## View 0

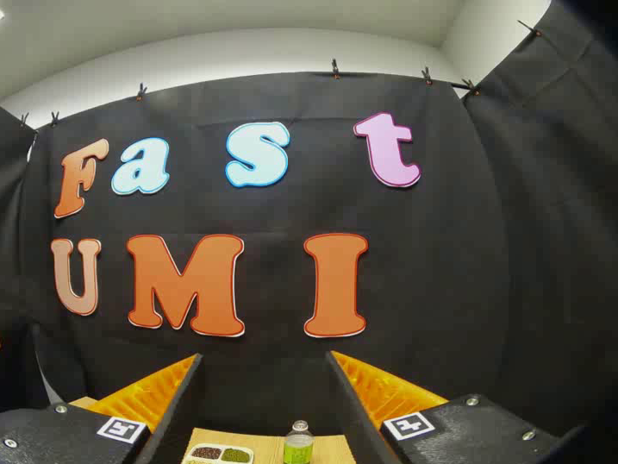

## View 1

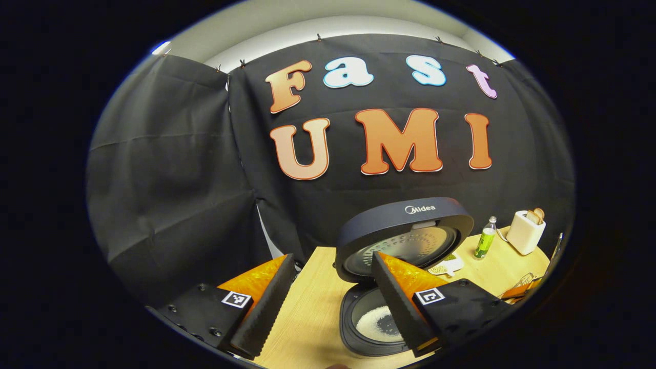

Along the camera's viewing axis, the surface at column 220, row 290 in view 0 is six hundred sixty-eight millimetres out.
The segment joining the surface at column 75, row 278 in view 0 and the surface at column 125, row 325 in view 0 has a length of two hundred fifty-six millimetres.
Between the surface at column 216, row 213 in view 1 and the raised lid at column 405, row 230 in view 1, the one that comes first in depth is the raised lid at column 405, row 230 in view 1.
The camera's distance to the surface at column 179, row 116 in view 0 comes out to seven hundred seventy-one millimetres.
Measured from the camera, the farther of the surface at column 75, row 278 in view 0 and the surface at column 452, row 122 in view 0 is the surface at column 452, row 122 in view 0.
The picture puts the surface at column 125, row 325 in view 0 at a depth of six hundred twenty-eight millimetres.
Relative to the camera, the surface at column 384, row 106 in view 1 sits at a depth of five hundred eighty-seven millimetres.
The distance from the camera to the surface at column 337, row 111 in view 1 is six hundred fifty-seven millimetres.
